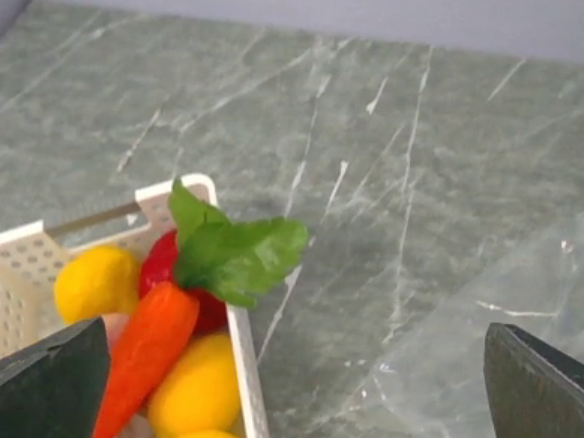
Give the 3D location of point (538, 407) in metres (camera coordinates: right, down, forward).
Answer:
(0.042, 0.032, 0.108)

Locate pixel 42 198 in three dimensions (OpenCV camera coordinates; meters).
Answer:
(-0.251, -0.020, 0.670)

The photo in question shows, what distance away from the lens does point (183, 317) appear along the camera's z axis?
444 mm

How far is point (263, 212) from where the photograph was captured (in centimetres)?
59.4

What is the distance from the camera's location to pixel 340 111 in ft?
2.100

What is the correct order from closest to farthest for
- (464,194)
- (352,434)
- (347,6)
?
(352,434), (464,194), (347,6)

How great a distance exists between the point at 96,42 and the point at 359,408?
54.9 cm

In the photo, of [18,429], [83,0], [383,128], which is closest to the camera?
[18,429]

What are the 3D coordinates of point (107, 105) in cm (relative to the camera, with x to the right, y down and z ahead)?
(-20.0, -12.2, 72.5)

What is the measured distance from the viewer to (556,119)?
0.576 meters

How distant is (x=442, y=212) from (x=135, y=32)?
1.454 ft

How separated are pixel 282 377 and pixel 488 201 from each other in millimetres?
225

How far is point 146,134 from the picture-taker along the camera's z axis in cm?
68.5

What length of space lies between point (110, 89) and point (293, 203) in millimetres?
282

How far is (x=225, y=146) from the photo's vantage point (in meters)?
0.650

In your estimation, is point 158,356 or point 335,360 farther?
point 335,360

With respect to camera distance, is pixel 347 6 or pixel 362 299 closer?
pixel 362 299

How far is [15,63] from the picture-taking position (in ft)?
2.645

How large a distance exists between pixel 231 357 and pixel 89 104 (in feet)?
1.295

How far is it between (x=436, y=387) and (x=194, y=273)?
0.635ft

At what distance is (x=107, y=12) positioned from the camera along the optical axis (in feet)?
2.692

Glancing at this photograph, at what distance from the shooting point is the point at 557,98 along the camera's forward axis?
58.8 centimetres

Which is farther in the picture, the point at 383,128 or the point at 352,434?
the point at 383,128
